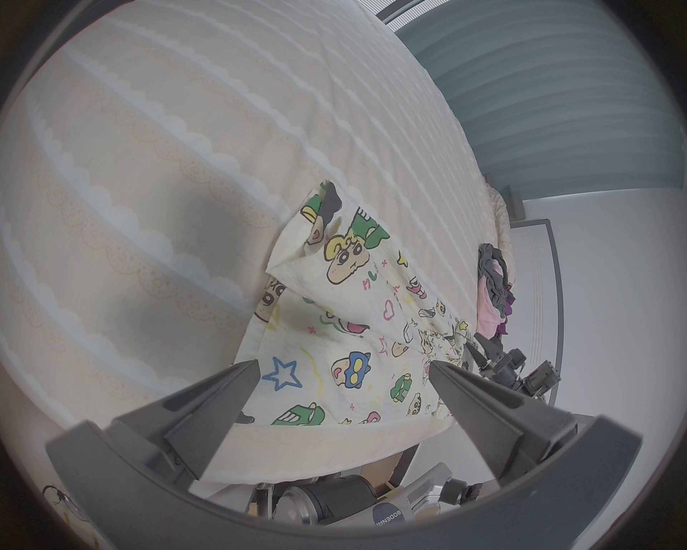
<question>What distance separates the point at (357, 168) from the camera?</question>
<answer>20.8 centimeters</answer>
<question>What's the depth to the point at (309, 198)?</question>
<answer>16.0 centimeters</answer>
<question>i need the depth for the point at (308, 437)</question>
<answer>14.1 centimeters</answer>
<question>The point at (452, 345) or the point at (389, 139), farther from camera?</question>
<answer>The point at (452, 345)</answer>
<question>Which is at a greater distance from the camera, the point at (476, 308) or the point at (217, 138)?</question>
<answer>The point at (476, 308)</answer>
